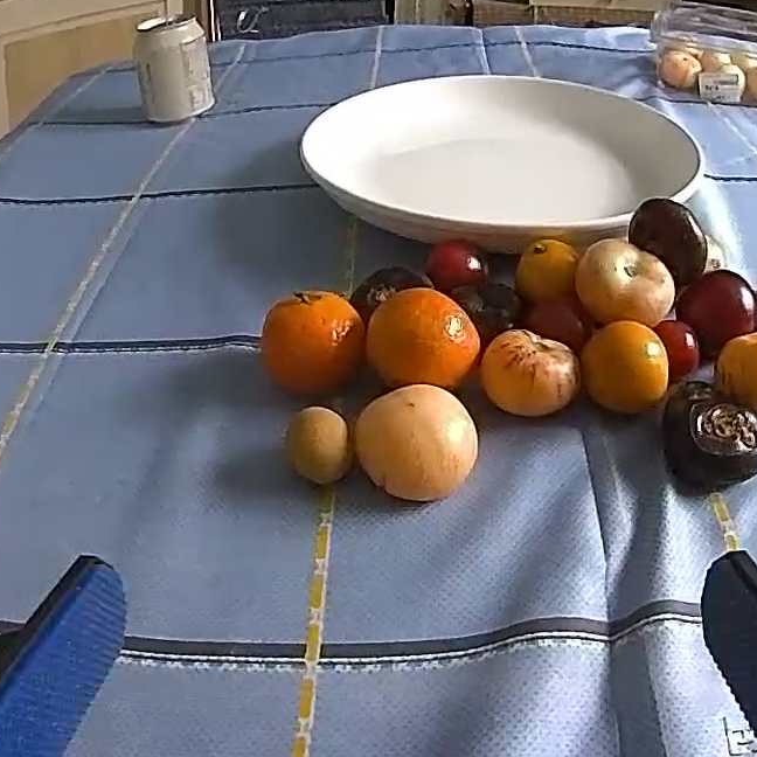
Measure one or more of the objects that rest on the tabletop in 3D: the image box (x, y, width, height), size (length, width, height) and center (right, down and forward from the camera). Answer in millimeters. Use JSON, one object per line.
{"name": "beige round fruit", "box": [354, 384, 124, 118], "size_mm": [44, 32, 29], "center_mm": [14, 27, 267]}
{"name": "beige round fruit", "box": [285, 407, 69, 78], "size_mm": [22, 19, 23], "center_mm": [-21, 29, 273]}
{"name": "beige round fruit", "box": [479, 329, 102, 88], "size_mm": [39, 27, 30], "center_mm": [61, 2, 291]}

